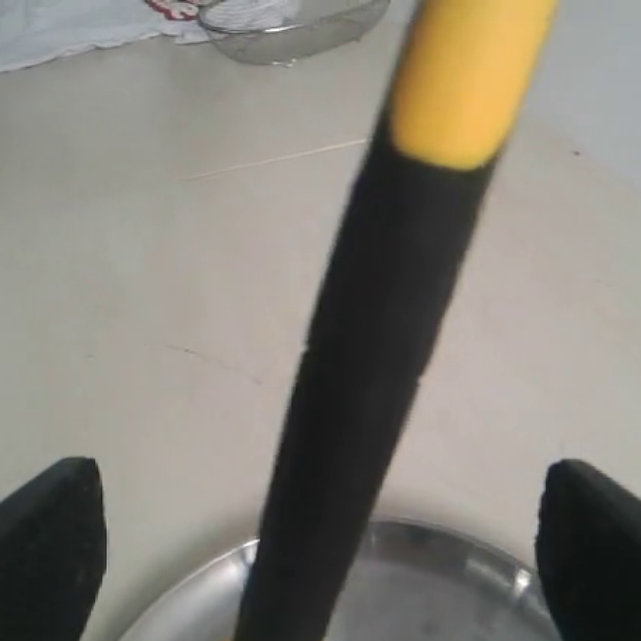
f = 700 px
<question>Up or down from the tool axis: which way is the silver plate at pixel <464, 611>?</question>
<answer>You'd move down.</answer>
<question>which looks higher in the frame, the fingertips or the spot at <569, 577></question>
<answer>The fingertips are higher in the frame.</answer>
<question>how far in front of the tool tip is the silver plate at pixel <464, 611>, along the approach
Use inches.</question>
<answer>7.0 in from the fingertips.</answer>
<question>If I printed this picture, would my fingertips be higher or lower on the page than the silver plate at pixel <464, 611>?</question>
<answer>In the picture, the fingertips appear higher than the silver plate at pixel <464, 611>.</answer>
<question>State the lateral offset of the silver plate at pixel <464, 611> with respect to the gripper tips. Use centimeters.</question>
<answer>Something like 7.4 cm to the right.</answer>
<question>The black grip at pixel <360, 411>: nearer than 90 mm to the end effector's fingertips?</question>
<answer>Yes</answer>
